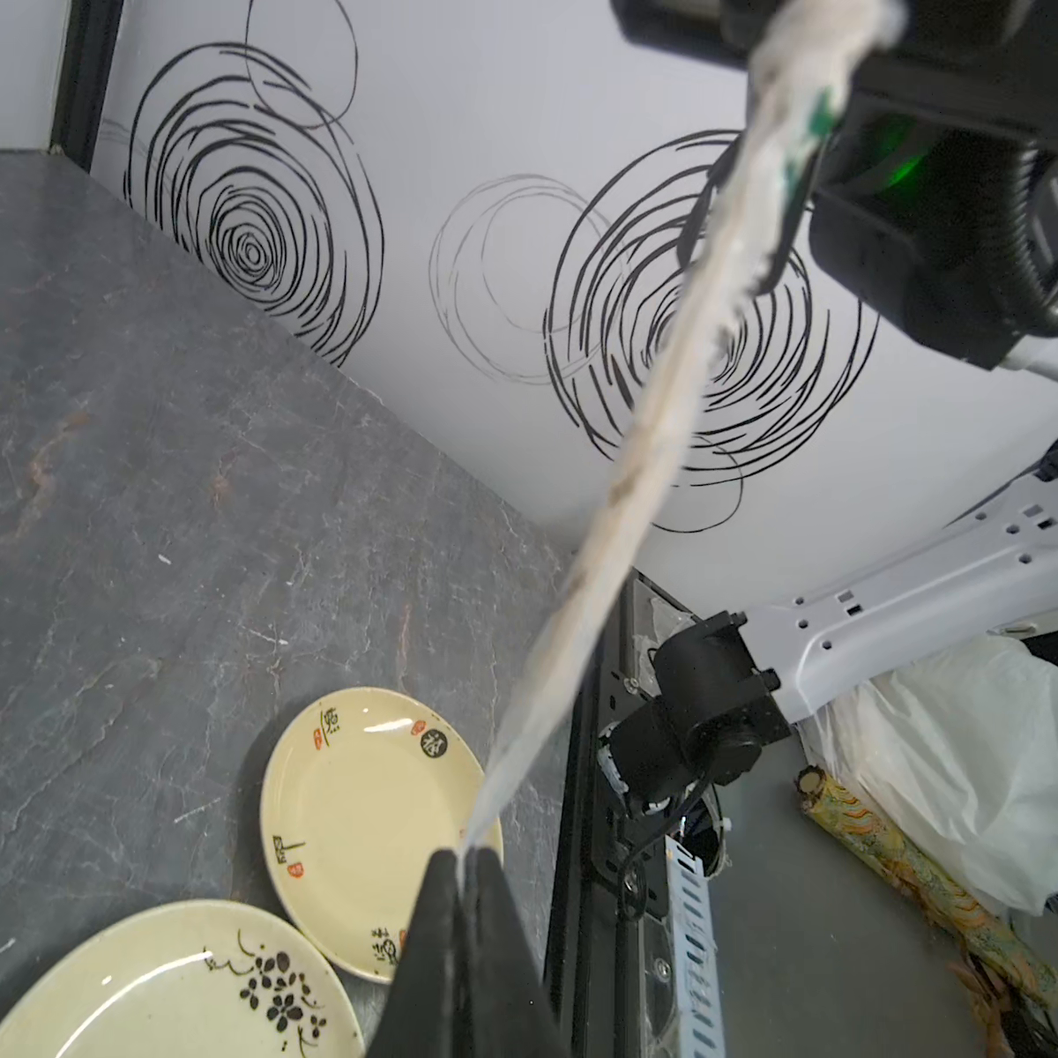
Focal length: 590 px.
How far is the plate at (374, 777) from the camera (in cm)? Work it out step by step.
Actual size: about 14.0 cm
Edges: (301, 929), (414, 700)
Apparent size = sqrt((414 - 301)^2 + (929 - 700)^2) = 255 px
Distance = focal length * actual size / apparent size = 590 * 14.0 / 255 = 32.4 cm
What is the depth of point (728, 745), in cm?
38.4
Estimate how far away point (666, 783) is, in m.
0.441
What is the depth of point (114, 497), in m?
0.385
